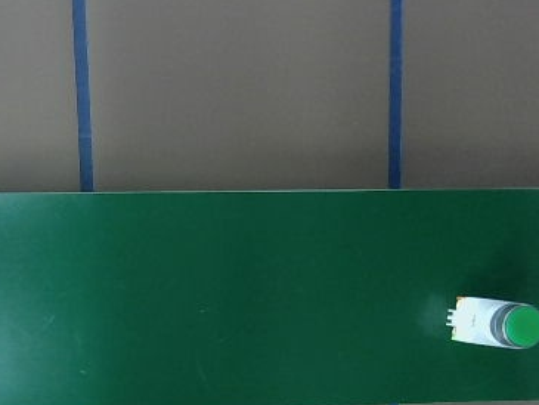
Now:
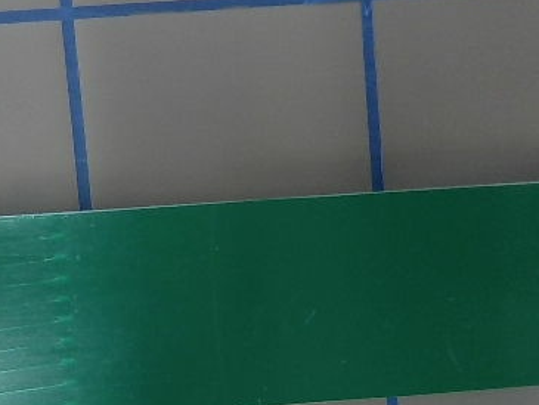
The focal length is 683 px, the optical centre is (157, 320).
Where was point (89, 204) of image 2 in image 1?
[91, 185]
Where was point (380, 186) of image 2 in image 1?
[397, 183]
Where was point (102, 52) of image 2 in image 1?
[113, 21]
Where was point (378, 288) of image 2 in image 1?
[390, 292]
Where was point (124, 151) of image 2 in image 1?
[131, 129]
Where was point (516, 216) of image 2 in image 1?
[538, 223]
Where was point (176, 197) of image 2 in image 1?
[183, 180]
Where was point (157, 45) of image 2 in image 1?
[171, 16]
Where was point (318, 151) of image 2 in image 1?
[334, 140]
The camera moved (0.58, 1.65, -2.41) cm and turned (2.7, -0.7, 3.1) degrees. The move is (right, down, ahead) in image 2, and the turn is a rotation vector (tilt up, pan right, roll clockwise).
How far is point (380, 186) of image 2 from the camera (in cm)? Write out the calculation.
Match in image 1: (397, 183)
Lens distortion: small
Without the rotation = (397, 183) rotated by (-2.7, 0.7, -3.1) degrees = (397, 203)
Parallax in x = 397 - 380 = 17 px
Pixels from centre = 397 - 157 = 240 px
Depth = (focal length * move right - pixels from centre * move ahead) / parallax = (683 * 0.58 - 240 * (-2.41)) / 17 = (396.14 - (-578.4)) / 17 = 974.54 / 17 = 57.3 cm
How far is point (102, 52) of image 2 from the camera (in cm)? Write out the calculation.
Match in image 1: (113, 21)
Lens distortion: small
Without the rotation = (113, 21) rotated by (-2.7, 0.7, -3.1) degrees = (107, 61)
Parallax in y = 61 - 52 = 9 px, too small to triangulate
Depth by eye: about 54.8 cm
